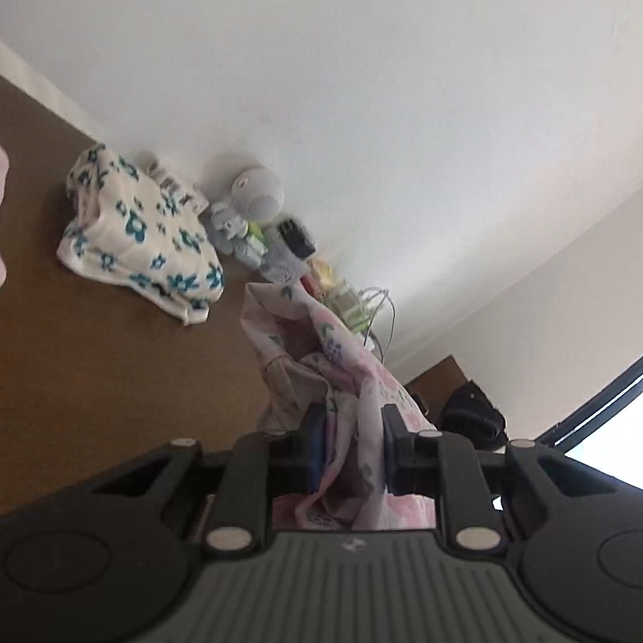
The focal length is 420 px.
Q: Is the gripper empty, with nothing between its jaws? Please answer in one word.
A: No
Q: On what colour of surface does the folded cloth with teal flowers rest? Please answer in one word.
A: Brown
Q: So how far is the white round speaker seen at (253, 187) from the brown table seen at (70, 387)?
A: ~43.9 cm
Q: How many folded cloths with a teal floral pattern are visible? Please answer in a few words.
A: One folded cloth
